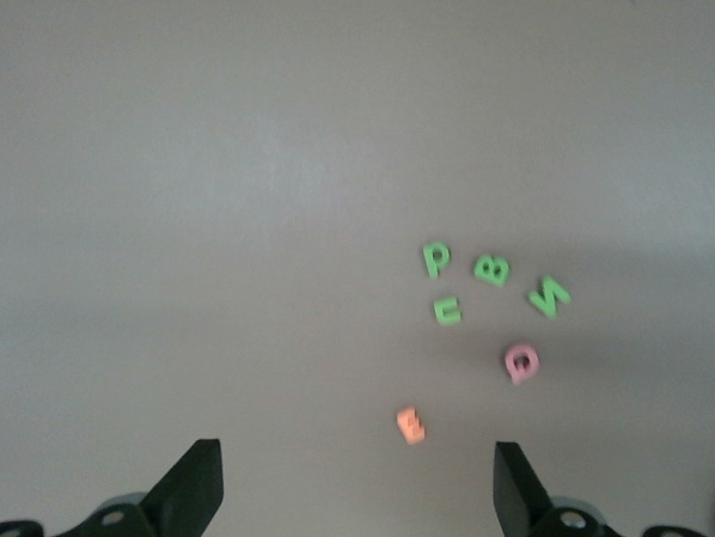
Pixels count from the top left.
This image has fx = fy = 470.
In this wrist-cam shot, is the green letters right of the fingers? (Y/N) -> Y
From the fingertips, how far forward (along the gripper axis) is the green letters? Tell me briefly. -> 305 mm in the pointing direction.
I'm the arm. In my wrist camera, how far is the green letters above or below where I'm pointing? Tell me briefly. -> 58 mm up in the tool frame.
